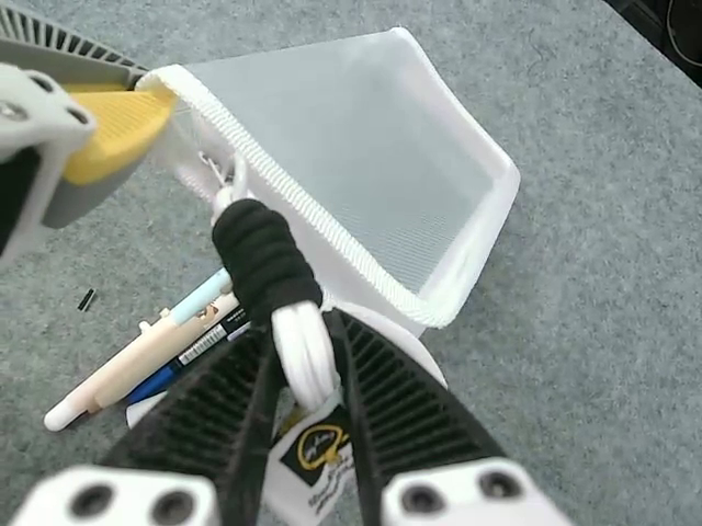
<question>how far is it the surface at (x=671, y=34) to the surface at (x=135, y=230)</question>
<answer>125.7 centimetres</answer>
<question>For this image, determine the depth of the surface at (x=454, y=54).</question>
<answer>34.2 centimetres</answer>
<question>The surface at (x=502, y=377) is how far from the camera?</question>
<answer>30.2 centimetres</answer>
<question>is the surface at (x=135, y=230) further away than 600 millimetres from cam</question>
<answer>nope</answer>
